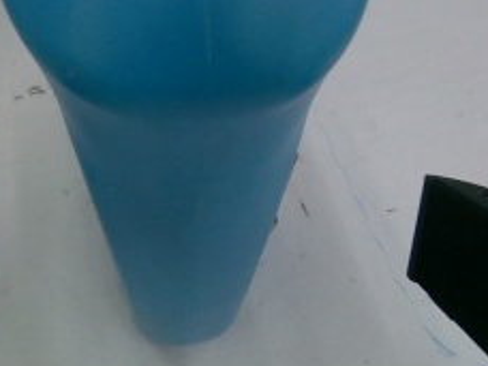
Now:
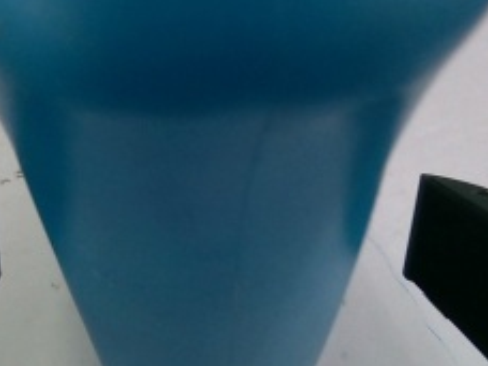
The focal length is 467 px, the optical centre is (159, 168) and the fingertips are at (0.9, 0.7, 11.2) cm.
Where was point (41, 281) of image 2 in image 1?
[55, 187]
